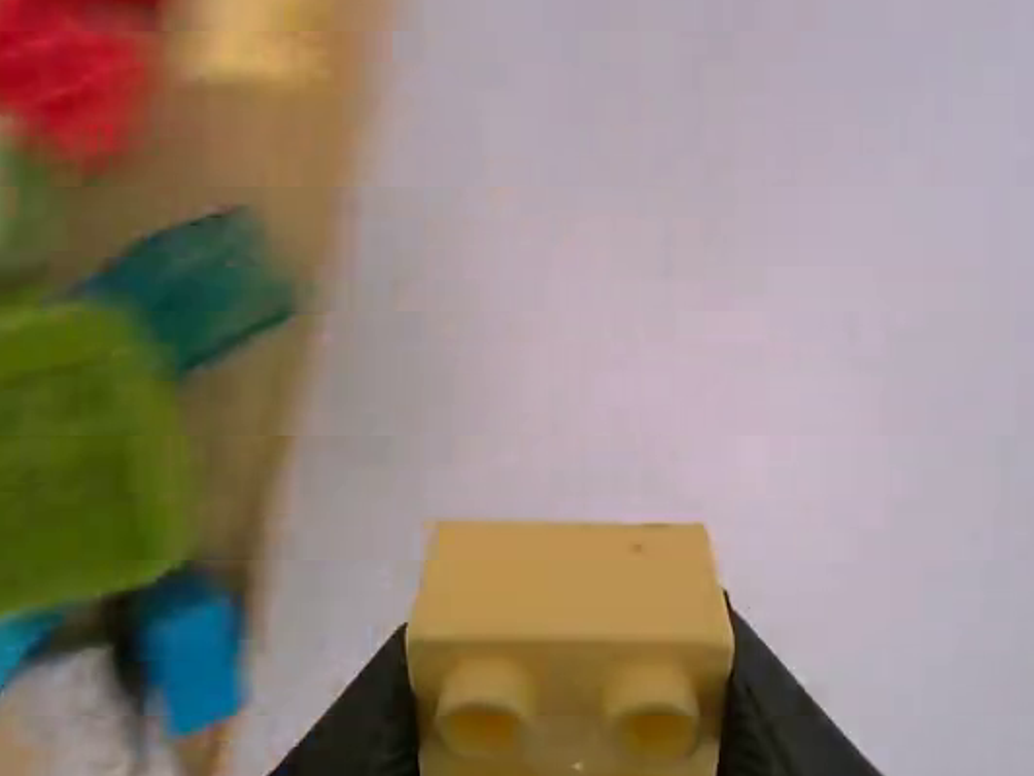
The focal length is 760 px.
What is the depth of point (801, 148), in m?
0.235
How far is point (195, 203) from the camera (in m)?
0.204
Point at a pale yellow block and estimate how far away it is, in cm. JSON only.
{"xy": [572, 646], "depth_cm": 7.7}
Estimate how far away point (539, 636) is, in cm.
7.7
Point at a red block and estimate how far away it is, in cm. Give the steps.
Pixel: (53, 63)
Edge pixels: (26, 134), (91, 10)
Size in pixels = sqrt((91 - 26)^2 + (134 - 10)^2) = 140 px
Real size ≈ 3.3 cm
Depth = focal length * real size / size in pixels = 760 * 3.3 / 140 = 17.9 cm
